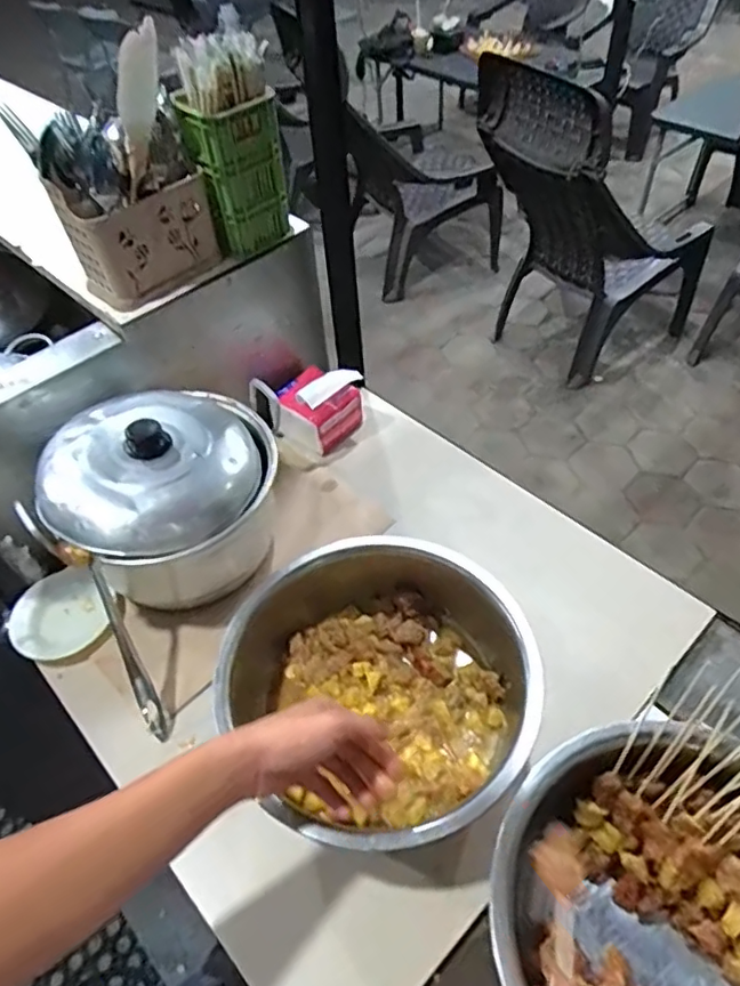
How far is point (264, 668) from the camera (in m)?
0.59
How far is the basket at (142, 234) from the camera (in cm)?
76.8
